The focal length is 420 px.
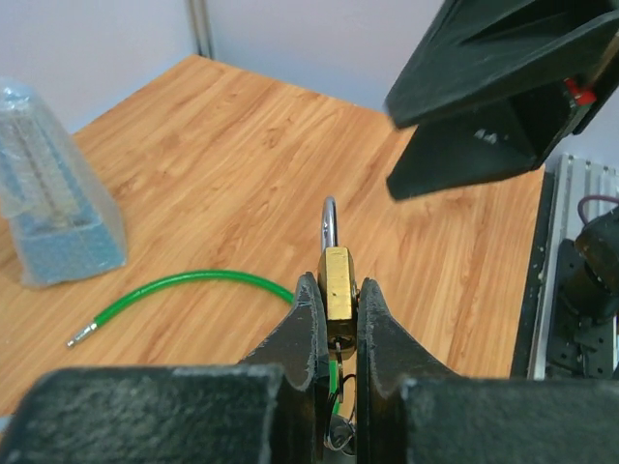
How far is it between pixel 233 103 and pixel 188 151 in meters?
0.14

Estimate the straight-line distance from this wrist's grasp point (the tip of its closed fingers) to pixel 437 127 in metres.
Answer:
0.11

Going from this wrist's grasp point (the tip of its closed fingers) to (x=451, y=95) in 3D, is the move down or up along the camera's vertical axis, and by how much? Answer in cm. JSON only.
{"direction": "up", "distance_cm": 6.5}

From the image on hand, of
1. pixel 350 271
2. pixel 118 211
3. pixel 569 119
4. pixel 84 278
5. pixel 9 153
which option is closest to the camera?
pixel 350 271

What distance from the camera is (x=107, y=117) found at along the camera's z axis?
28.28 inches

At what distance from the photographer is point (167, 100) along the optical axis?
75.5cm

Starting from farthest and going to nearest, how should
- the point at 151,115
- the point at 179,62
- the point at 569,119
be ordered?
the point at 179,62 → the point at 151,115 → the point at 569,119

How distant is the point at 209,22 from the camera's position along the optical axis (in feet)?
2.77

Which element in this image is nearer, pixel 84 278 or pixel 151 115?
pixel 84 278

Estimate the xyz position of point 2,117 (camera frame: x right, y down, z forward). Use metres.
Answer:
(-0.269, -0.101, 0.392)

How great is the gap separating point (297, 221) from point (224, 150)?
0.19 m

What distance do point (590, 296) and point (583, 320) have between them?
0.04m

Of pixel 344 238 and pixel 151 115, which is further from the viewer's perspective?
pixel 151 115

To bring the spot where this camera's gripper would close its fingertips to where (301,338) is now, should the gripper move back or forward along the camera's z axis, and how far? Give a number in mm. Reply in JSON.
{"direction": "back", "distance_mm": 59}

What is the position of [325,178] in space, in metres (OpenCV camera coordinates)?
(0.025, -0.081, 0.635)

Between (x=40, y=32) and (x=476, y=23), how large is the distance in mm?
651

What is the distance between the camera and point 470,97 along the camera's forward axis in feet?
0.45

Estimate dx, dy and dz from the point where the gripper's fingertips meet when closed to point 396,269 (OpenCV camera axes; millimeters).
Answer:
(98, 29, 377)

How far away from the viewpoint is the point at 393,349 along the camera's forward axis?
3.25 inches

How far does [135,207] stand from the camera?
0.59 m

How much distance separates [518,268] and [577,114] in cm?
40.8

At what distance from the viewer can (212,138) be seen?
0.69 metres

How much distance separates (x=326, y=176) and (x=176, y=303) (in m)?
0.28

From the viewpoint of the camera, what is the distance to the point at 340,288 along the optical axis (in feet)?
0.40

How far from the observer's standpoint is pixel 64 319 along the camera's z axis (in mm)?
479

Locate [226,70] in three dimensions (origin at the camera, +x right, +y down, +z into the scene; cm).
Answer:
(-15.8, -31.3, 82.6)

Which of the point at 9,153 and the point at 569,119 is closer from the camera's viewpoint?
the point at 569,119
